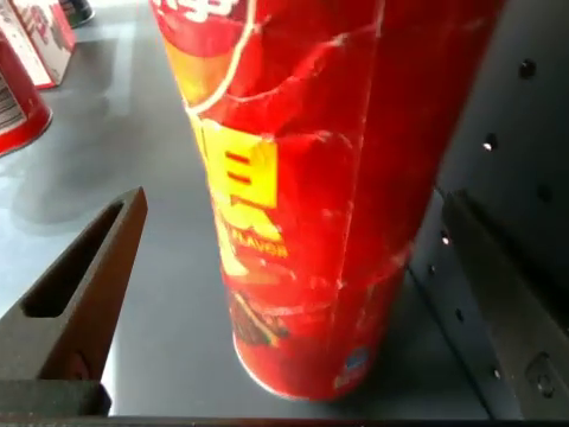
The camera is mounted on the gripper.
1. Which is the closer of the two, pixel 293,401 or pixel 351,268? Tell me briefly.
Pixel 351,268 is closer.
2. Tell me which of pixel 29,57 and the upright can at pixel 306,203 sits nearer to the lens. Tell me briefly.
The upright can at pixel 306,203 is closer to the camera.
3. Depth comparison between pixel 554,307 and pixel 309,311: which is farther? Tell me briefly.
Pixel 309,311, I'd say.
